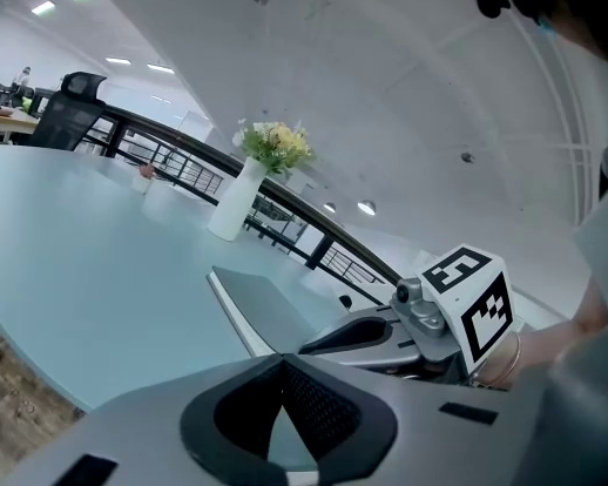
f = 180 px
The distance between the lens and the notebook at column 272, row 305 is 28.8 centimetres.
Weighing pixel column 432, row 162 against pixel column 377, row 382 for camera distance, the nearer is pixel column 377, row 382.
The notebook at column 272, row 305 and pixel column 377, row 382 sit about 24.8 centimetres from each other.
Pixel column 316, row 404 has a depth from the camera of 6.4 centimetres.
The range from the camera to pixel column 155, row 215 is 32.9 centimetres.
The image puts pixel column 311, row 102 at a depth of 329.8 centimetres.
